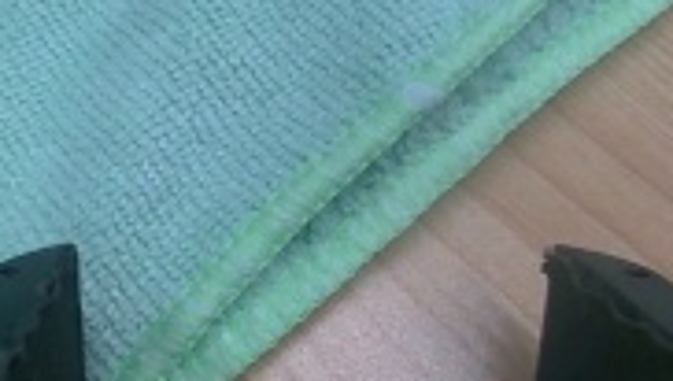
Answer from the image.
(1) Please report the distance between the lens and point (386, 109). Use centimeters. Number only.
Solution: 11.6
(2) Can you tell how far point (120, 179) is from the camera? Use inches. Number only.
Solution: 4.4
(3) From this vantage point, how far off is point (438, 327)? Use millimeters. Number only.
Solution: 112
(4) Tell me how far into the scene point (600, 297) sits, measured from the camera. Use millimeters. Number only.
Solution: 82
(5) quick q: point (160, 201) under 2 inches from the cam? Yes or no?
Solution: no
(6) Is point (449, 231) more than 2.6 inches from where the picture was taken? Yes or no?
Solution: yes
